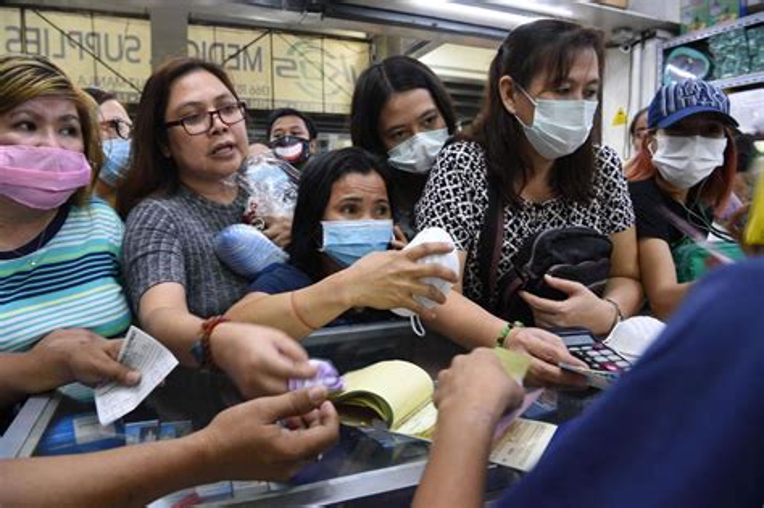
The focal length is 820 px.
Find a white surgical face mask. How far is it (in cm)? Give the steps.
Location: (558, 124)
Edges: (526, 136), (595, 112)
Size in pixels = sqrt((595 - 526)^2 + (136 - 112)^2) = 73 px
Actual size ≈ 12.8 cm
Distance = focal length * actual size / size in pixels = 820 * 12.8 / 73 = 143.8 cm
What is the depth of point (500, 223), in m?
1.43
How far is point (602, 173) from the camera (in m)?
1.54
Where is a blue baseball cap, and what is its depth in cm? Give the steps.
Location: (687, 104)
Edges: (648, 108), (727, 99)
Size in pixels = sqrt((727 - 648)^2 + (108 - 99)^2) = 80 px
Actual size ≈ 16.2 cm
Distance = focal length * actual size / size in pixels = 820 * 16.2 / 80 = 166.1 cm
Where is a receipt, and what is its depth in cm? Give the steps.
Location: (139, 362)
Edges: (100, 423), (157, 341)
Size in pixels = sqrt((157 - 100)^2 + (423 - 341)^2) = 100 px
Actual size ≈ 13.3 cm
Distance = focal length * actual size / size in pixels = 820 * 13.3 / 100 = 109.1 cm
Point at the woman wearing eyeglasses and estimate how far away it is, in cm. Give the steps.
Location: (189, 226)
Edges: (163, 65), (244, 394)
Size in pixels = sqrt((244 - 163)^2 + (394 - 65)^2) = 339 px
Actual size ≈ 57.1 cm
Distance = focal length * actual size / size in pixels = 820 * 57.1 / 339 = 138.1 cm
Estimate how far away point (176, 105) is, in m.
1.46
